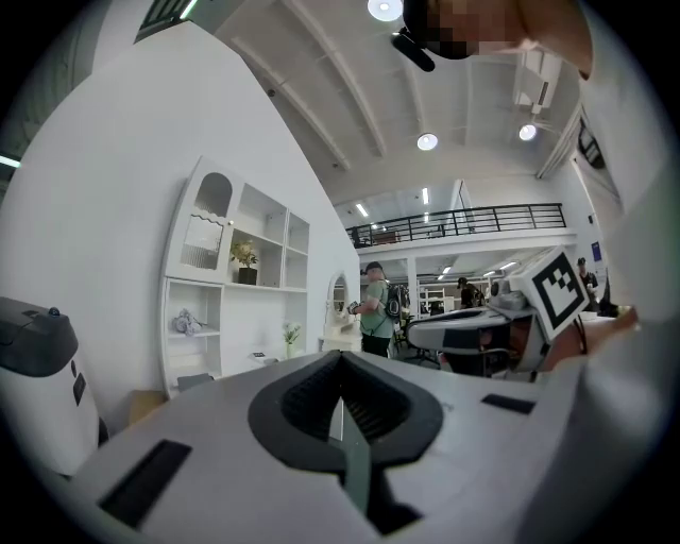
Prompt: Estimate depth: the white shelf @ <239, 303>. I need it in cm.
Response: Approx. 104.6 cm

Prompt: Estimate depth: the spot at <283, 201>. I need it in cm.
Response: Approx. 147.1 cm

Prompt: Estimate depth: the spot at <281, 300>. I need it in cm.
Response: Approx. 140.1 cm

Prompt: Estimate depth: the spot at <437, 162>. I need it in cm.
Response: Approx. 412.8 cm

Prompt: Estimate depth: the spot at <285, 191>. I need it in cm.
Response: Approx. 150.0 cm

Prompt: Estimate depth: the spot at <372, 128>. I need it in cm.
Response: Approx. 387.6 cm

